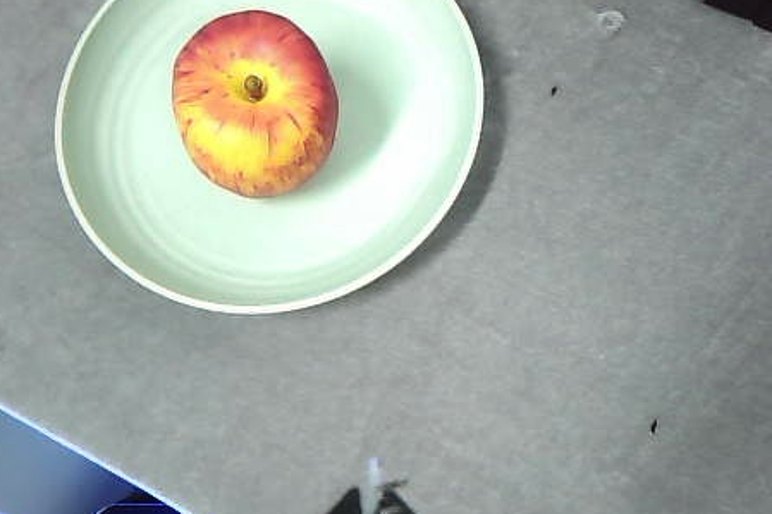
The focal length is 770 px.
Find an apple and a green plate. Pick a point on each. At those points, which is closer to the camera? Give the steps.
Apple: pixel (253, 93), depth: about 31.4 cm
Green plate: pixel (212, 248), depth: about 36.9 cm
Depths: 31.4 < 36.9
Closer: apple
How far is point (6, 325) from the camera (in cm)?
37.3
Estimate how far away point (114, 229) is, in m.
0.364
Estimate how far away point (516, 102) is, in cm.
37.4
